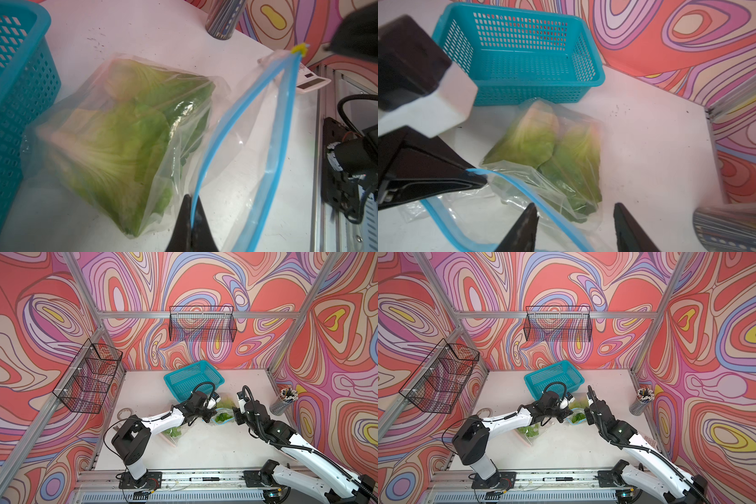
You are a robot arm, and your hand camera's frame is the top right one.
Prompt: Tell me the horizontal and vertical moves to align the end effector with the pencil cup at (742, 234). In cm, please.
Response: 27.8 centimeters to the right / 17.9 centimeters down

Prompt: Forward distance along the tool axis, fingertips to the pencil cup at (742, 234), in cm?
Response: 9.2 centimeters

